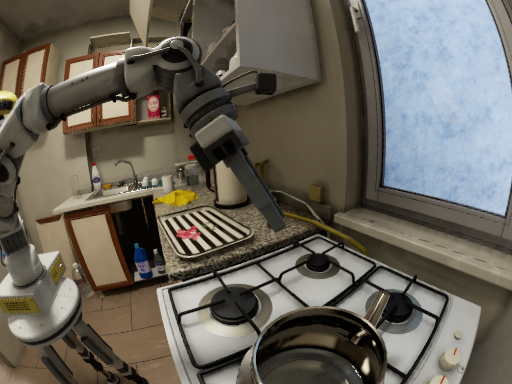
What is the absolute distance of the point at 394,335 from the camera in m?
0.224

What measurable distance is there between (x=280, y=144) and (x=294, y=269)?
597 millimetres

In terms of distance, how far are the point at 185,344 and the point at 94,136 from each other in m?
2.062

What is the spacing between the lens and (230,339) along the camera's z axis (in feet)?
0.897

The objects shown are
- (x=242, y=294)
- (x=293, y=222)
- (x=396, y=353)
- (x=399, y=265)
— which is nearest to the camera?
(x=396, y=353)

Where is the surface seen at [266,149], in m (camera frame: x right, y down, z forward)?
(0.053, -0.215, 1.007)

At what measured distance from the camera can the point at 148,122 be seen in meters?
1.672

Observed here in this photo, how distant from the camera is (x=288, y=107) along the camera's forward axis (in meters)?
0.799

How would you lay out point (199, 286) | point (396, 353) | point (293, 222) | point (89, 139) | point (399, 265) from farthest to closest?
1. point (89, 139)
2. point (293, 222)
3. point (399, 265)
4. point (199, 286)
5. point (396, 353)

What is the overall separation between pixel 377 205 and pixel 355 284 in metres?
0.366

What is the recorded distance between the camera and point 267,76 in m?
0.212

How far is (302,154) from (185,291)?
0.641 m

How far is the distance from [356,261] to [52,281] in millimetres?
922

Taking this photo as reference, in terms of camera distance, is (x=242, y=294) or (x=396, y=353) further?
(x=242, y=294)

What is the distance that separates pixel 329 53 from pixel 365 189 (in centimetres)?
50.2

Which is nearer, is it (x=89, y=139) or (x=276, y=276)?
(x=276, y=276)

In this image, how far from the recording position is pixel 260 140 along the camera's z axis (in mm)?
1040

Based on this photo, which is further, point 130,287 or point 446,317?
point 130,287

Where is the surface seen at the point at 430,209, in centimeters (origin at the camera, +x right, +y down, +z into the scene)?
(51.6, 5.2, 43.8)

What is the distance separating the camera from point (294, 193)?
0.876 m

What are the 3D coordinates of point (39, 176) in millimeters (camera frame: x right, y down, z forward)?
(-2095, -150, 1135)

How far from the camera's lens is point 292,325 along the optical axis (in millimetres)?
184

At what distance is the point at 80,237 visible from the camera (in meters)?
1.126
